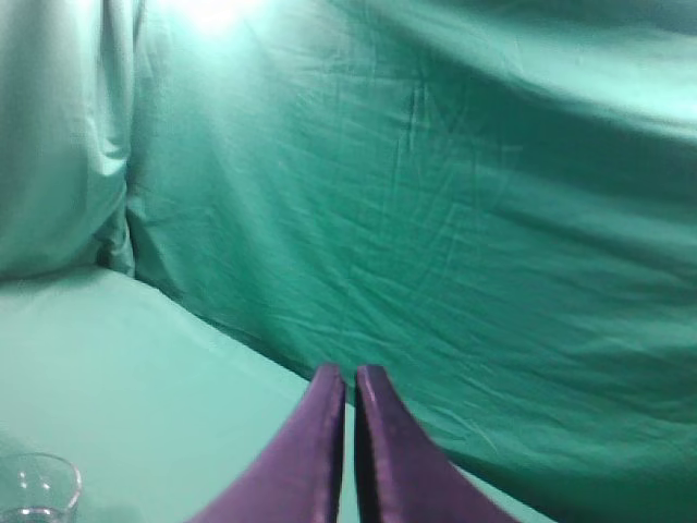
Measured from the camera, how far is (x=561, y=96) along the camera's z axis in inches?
20.85

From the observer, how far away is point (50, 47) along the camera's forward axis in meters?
0.74

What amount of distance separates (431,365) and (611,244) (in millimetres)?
266

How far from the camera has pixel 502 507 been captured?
60.4cm

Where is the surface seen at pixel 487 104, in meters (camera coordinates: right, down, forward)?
(0.147, -0.149, 0.578)

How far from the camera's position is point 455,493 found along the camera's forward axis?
70 mm

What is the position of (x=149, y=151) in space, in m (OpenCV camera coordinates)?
(-0.334, -0.151, 0.893)

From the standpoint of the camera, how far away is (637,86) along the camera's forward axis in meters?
0.49

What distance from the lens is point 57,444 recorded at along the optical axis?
0.57m

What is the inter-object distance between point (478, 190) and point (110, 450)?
1.617ft

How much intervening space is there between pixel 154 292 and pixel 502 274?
59.7cm

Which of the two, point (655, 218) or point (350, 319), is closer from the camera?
point (655, 218)

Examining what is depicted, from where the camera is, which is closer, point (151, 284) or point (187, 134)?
point (187, 134)

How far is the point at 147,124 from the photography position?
88.1cm

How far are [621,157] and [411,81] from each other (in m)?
0.25

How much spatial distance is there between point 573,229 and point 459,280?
145 mm

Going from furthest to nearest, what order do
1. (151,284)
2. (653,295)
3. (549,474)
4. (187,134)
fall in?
(151,284) > (187,134) > (549,474) > (653,295)

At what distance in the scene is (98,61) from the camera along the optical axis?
812mm

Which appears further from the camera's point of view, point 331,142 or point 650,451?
point 331,142

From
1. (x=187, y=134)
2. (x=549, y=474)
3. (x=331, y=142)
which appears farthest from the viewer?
(x=187, y=134)

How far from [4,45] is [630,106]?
0.76 meters

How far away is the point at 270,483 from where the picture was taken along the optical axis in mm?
72

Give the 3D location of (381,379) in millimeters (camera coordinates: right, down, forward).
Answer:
(6, 27, 107)
